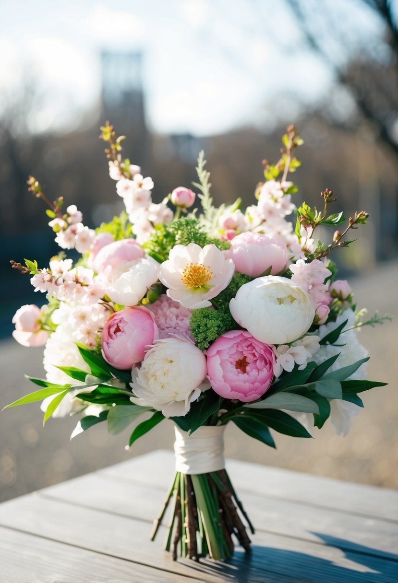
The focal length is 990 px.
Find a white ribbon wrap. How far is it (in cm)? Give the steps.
Location: (199, 450)
Edge pixels: (175, 460), (223, 439)
Apparent size = √((223 − 175)² + (460 − 439)²) = 52 px
Actual size ≈ 5.5 cm
Depth = focal length × actual size / apparent size = 990 × 5.5 / 52 = 104.7 cm
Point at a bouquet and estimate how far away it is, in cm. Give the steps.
Location: (198, 329)
Edge pixels: (107, 122), (247, 549)
Apparent size = √((247 − 107)² + (549 − 122)²) = 449 px
Actual size ≈ 44.5 cm
Depth = focal length × actual size / apparent size = 990 × 44.5 / 449 = 98.1 cm
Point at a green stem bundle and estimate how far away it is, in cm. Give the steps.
Location: (203, 517)
Edge pixels: (186, 474), (219, 559)
Apparent size = √((219 − 186)² + (559 − 474)²) = 91 px
Actual size ≈ 9.9 cm
Depth = focal length × actual size / apparent size = 990 × 9.9 / 91 = 107.7 cm
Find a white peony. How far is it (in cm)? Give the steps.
Location: (273, 309)
Edge pixels: (232, 299), (313, 320)
Apparent size = √((313 − 232)² + (320 − 299)²) = 84 px
Actual size ≈ 7.8 cm
Depth = focal length × actual size / apparent size = 990 × 7.8 / 84 = 91.9 cm
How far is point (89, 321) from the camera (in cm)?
98.7
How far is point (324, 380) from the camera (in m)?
0.943
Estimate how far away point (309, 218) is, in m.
0.948
